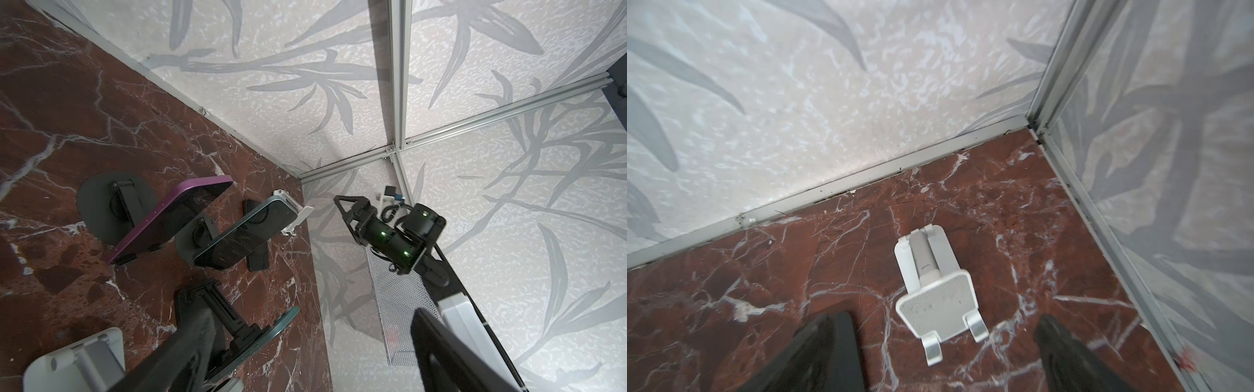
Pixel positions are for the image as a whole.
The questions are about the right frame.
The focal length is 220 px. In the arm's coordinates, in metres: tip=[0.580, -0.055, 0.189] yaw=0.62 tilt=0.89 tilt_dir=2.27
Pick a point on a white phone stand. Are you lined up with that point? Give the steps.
White phone stand: at (937, 305)
Spot straight below the gripper: (943, 313)
Offset right in the picture ~ -0.004 m
Offset up in the picture ~ 0.005 m
Picture right, in the arm's axes = (cos(yaw), sin(yaw)) = (cos(0.62), sin(0.62)) = (0.814, 0.581)
Picture up, in the arm's axes = (-sin(yaw), cos(yaw)) = (-0.581, 0.814)
Move = offset right * picture right + offset up * picture up = -0.004 * (0.814, 0.581) + 0.005 * (-0.581, 0.814) = (-0.006, 0.002) m
Target = tip + move = (0.580, -0.055) + (-0.006, 0.002) = (0.574, -0.053) m
Distance to move = sqrt((-0.006)**2 + 0.002**2) = 0.006 m
Lined up (within 0.02 m)? 0.006 < 0.02, so yes
